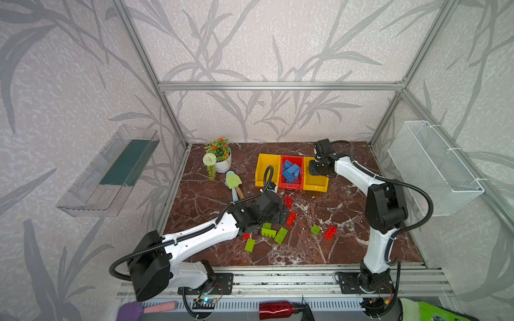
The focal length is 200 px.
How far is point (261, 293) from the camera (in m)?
0.74
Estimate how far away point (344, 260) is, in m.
0.81
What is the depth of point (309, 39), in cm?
82.9
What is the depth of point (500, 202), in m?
0.56
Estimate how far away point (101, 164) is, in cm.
66.5
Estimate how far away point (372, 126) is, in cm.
118.6
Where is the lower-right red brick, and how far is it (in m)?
(330, 232), 0.860 m
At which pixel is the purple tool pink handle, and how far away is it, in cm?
(173, 304), 69.6 cm
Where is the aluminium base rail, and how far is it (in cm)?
(256, 281), 76.7 cm
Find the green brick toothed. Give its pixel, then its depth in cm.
(269, 233), 85.5 cm
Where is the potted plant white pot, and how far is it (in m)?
(217, 158), 0.984 m
